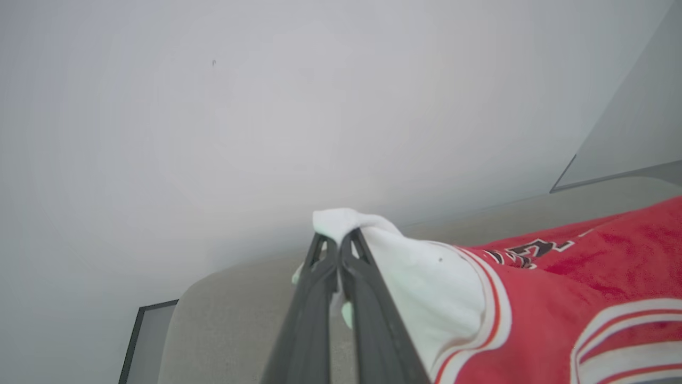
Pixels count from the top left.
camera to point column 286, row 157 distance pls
18.6 in from the camera.
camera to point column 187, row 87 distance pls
14.0 in from the camera.
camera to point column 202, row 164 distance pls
17.9 in from the camera.
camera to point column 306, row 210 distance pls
23.2 in from the camera.
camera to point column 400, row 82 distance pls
15.6 in from the camera.
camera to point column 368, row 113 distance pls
16.9 in from the camera.
